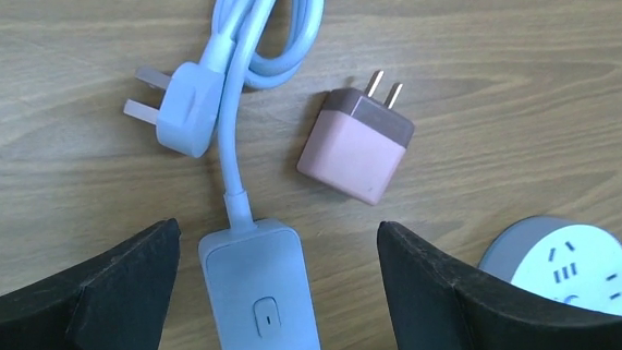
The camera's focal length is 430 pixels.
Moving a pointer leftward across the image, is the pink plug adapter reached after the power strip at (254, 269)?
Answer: no
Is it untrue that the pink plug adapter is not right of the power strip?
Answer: yes
